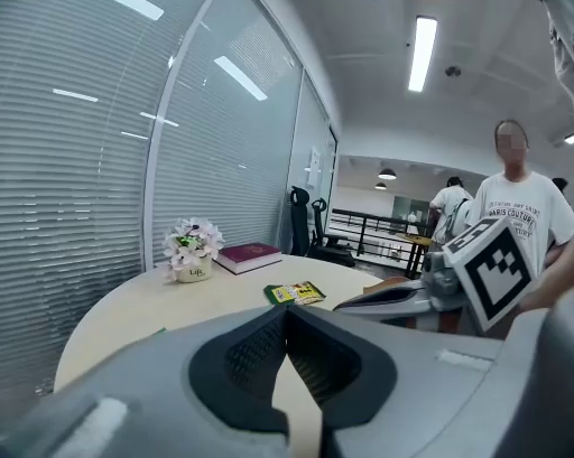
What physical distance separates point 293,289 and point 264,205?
82.7 centimetres

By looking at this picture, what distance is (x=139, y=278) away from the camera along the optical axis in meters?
0.427

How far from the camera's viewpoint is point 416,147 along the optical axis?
252.0cm

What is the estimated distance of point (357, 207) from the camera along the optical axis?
4.307 m

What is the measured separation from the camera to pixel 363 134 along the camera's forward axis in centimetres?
293.9

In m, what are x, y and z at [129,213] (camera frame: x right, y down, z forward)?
(-0.560, -0.053, 0.467)

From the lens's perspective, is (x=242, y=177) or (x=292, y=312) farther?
(x=242, y=177)

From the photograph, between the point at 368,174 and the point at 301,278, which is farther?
the point at 368,174

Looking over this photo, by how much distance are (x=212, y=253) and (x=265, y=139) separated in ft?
2.989

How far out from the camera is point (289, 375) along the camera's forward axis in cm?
23.8

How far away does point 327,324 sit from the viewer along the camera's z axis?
8.1 cm

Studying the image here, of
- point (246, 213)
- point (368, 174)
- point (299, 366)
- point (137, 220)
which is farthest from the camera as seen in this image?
point (368, 174)

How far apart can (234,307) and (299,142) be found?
1.563 metres

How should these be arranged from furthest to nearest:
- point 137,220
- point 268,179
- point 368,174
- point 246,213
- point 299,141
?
1. point 368,174
2. point 299,141
3. point 268,179
4. point 246,213
5. point 137,220

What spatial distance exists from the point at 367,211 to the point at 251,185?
3.922 meters

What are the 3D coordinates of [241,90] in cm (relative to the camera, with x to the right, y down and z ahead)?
(-25.0, -77.7, 76.1)

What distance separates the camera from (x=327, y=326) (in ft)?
0.260

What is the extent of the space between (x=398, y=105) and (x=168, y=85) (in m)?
3.832

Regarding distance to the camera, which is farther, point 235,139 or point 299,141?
point 299,141

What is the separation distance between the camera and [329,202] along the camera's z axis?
3.320 meters

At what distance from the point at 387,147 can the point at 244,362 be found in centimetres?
370.9

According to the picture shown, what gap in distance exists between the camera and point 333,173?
10.629ft

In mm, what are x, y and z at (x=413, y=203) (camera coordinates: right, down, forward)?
(3103, -618, 3597)
